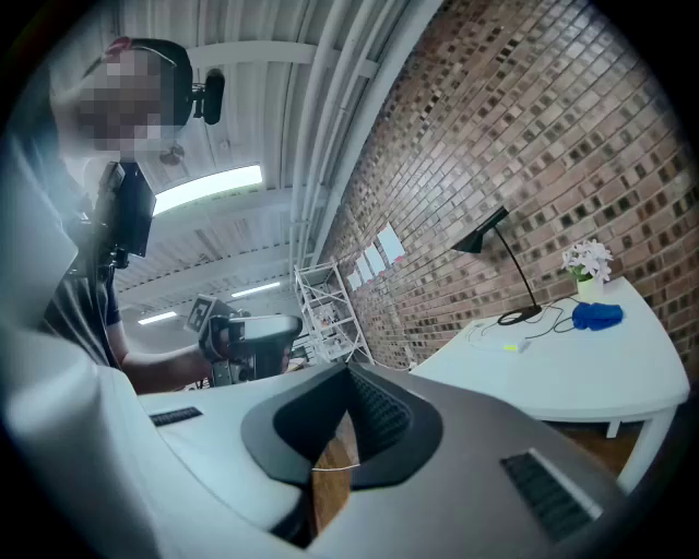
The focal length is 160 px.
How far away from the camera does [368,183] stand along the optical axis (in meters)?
1.36

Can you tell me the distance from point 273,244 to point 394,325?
2.85 metres

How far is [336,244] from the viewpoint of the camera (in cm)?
232.4

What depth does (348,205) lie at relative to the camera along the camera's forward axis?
1.76 meters

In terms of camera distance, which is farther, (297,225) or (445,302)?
(297,225)

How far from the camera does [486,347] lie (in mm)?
481

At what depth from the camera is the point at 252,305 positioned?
3860mm

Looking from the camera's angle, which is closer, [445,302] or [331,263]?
[445,302]

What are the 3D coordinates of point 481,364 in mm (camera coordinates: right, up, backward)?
(430, -280, -410)

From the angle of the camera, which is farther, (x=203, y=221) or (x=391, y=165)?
(x=203, y=221)

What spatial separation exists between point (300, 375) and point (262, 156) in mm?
2223

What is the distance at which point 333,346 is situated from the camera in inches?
89.38

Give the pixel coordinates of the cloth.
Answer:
[599,316]

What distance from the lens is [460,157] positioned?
2.103 ft

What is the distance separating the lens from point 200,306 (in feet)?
0.66

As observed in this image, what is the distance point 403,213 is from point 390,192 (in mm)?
211

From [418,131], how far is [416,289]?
109.4 cm

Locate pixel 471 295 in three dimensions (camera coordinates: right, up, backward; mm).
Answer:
(708, -101, -815)
